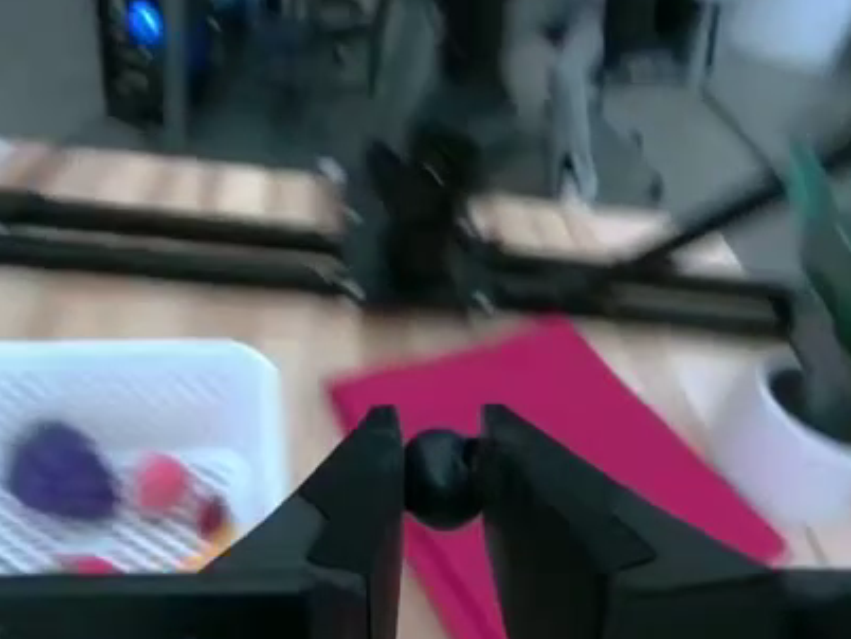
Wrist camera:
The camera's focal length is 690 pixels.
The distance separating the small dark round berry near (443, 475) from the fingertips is 0.9 cm.
